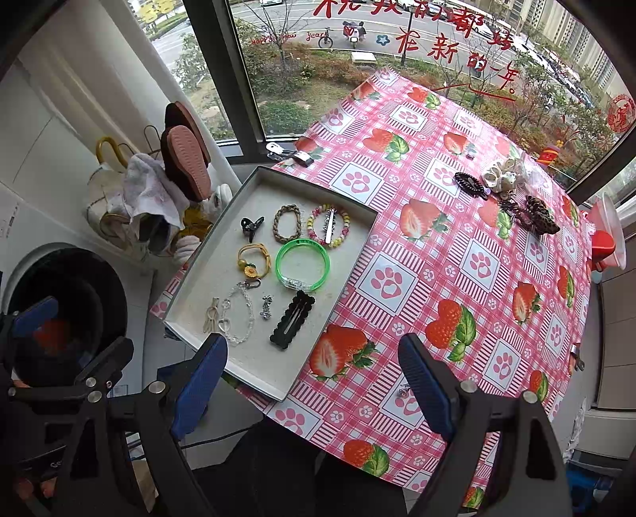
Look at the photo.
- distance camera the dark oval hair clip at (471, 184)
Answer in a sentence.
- That's 14.8 inches.
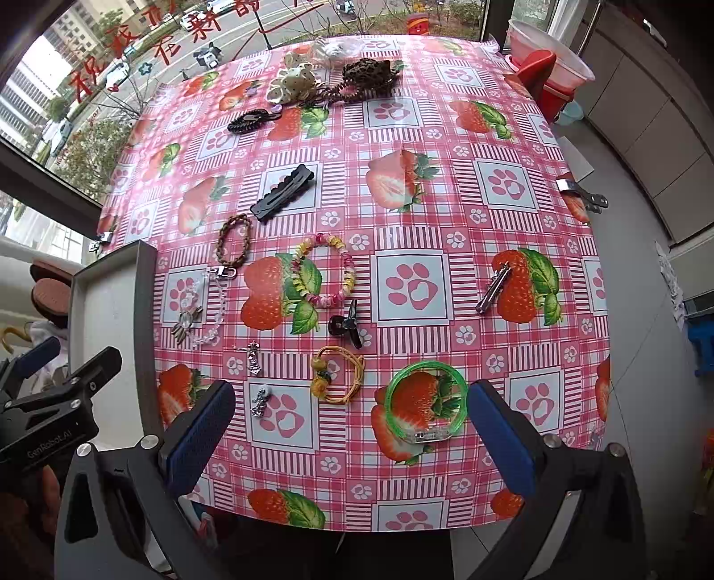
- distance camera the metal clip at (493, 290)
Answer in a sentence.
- That's 9.3 inches.
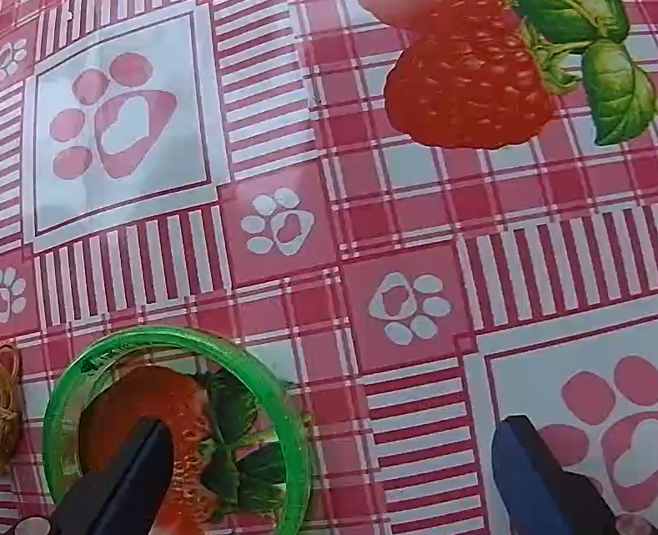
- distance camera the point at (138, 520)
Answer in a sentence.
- That's 3.2 inches.
